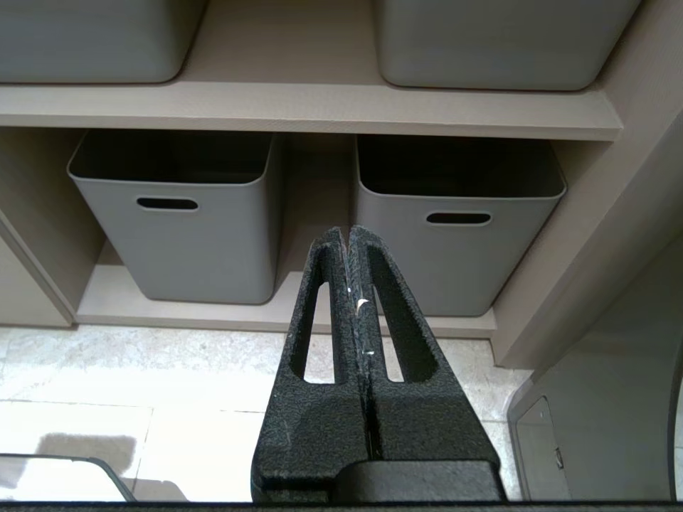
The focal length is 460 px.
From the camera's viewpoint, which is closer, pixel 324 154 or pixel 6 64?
pixel 6 64

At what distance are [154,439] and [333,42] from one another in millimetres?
626

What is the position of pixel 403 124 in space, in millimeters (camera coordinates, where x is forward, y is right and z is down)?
(484, 63, -136)

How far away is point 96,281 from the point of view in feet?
2.668

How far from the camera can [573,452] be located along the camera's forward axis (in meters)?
0.561

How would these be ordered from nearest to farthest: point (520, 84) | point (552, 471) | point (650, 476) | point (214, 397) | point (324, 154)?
point (650, 476) → point (520, 84) → point (552, 471) → point (214, 397) → point (324, 154)

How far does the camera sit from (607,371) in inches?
19.91

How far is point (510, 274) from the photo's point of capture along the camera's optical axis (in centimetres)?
74.9

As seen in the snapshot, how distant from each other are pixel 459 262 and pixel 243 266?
32.1 centimetres

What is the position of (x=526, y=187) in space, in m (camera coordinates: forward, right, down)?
(0.672, 0.257, -0.097)

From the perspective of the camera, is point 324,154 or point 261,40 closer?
point 261,40

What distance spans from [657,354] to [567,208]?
225 millimetres

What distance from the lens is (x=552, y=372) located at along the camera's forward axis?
0.635m

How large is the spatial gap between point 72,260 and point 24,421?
26.4 cm

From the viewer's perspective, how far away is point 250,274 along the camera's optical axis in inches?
28.47

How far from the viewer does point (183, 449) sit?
0.690m

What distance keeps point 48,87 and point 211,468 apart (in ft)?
1.814

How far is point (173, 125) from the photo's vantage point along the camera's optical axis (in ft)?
1.570

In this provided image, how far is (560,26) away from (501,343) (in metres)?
0.503

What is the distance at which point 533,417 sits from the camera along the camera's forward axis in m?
0.669

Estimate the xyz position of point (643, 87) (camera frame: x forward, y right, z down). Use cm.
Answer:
(46.8, 29.1, -16.4)

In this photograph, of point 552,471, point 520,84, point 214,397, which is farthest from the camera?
point 214,397

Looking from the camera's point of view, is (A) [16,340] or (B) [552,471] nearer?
(B) [552,471]
